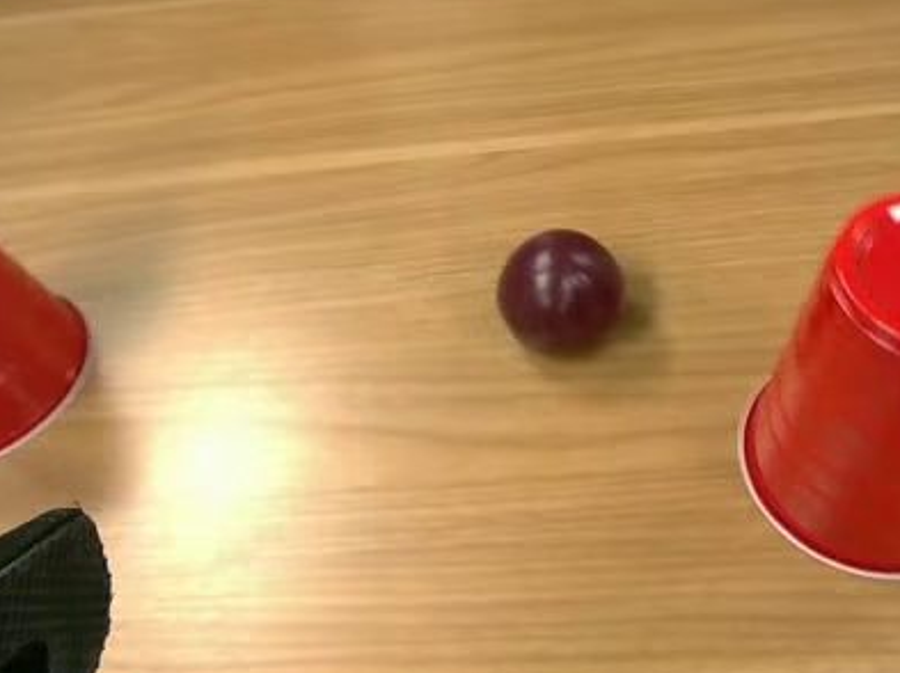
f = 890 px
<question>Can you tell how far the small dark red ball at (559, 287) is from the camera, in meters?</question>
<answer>0.355m</answer>
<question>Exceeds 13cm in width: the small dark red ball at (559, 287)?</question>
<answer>no</answer>
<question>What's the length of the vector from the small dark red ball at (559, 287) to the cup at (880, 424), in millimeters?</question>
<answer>135mm</answer>
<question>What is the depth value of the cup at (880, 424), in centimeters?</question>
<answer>26.1cm</answer>
